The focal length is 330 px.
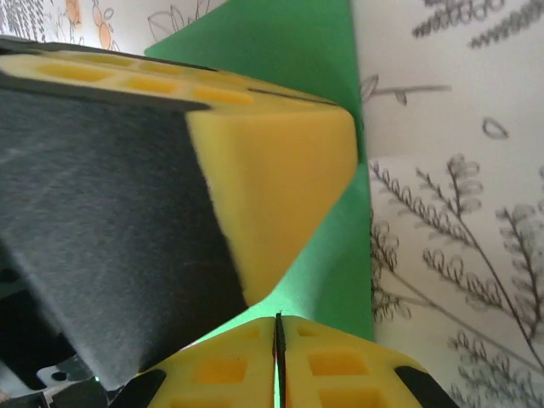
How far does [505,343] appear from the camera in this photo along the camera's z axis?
65mm

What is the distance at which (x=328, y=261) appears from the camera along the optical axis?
0.093 meters

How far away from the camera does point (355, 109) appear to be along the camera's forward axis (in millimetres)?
73

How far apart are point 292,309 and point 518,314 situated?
0.215 ft

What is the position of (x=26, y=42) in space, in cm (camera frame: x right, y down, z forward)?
(-5.2, -3.4, 6.9)

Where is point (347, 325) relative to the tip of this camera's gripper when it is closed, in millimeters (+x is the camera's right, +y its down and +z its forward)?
(20, -1, 2)

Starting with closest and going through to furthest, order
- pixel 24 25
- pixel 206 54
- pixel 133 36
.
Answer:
pixel 206 54
pixel 133 36
pixel 24 25

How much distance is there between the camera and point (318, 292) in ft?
0.329

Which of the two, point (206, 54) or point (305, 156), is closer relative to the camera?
point (305, 156)

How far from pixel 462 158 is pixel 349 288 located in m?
0.046

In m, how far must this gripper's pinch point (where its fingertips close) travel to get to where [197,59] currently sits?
0.089

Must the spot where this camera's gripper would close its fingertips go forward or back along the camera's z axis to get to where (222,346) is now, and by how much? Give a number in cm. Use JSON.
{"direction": "back", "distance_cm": 2.2}

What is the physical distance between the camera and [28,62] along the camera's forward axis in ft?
0.172

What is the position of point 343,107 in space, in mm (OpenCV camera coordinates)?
(16, -22, 75)

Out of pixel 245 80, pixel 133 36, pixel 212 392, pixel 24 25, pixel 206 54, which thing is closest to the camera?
pixel 212 392

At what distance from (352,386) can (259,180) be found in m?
0.039

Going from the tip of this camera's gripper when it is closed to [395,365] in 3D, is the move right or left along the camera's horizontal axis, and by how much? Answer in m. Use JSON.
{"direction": "right", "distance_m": 0.022}

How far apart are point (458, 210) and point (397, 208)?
0.042 ft

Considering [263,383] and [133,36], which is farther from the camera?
[133,36]

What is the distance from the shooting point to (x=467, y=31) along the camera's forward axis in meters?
0.055

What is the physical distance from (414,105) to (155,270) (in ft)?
0.184

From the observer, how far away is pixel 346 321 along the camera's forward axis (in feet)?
0.313

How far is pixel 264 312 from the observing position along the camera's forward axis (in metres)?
0.125

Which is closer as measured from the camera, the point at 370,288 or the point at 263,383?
the point at 263,383

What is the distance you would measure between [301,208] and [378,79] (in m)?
0.032

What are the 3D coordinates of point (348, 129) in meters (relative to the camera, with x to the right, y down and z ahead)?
(0.016, -0.016, 0.070)

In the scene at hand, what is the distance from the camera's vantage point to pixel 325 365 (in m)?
0.071
